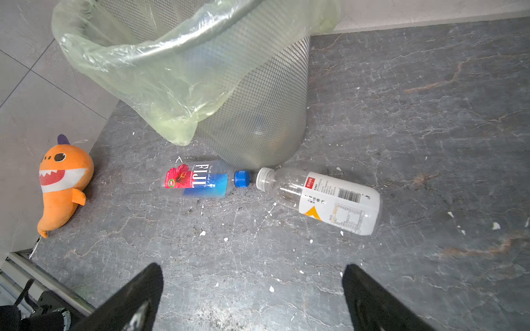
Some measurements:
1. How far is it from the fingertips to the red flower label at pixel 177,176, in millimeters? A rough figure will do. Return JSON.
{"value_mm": 304}
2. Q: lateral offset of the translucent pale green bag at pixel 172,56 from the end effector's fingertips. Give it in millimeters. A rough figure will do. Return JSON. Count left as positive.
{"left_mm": 59}
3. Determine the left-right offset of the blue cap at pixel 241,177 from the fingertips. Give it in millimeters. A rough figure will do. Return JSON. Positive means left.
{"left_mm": 28}
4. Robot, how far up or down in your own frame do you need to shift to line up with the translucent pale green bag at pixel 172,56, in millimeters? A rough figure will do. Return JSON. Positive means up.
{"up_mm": 93}
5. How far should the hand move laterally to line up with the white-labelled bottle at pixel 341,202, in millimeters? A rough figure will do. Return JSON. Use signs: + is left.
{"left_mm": -118}
